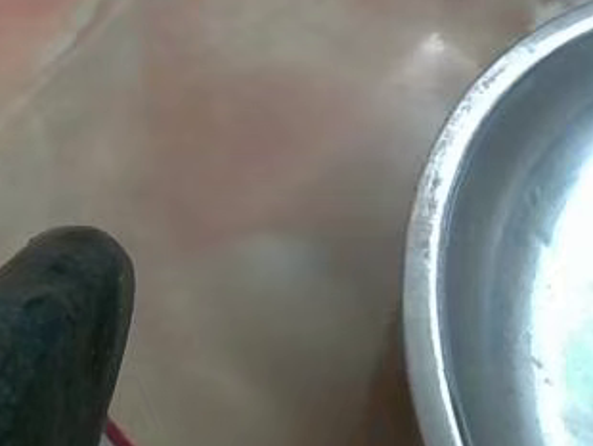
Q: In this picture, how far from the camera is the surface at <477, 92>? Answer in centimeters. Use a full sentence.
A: The surface at <477, 92> sits 15.5cm from the camera.
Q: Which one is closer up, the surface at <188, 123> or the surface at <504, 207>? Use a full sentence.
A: Looking at the surface at <188, 123> and the surface at <504, 207>, the camera sits closer to the surface at <504, 207>.
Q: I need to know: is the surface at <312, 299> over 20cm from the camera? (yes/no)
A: no
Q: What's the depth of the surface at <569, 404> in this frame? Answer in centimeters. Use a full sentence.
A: The distance between the camera and the surface at <569, 404> comes out to 13.8cm.
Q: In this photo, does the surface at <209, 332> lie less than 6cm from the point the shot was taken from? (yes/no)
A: no
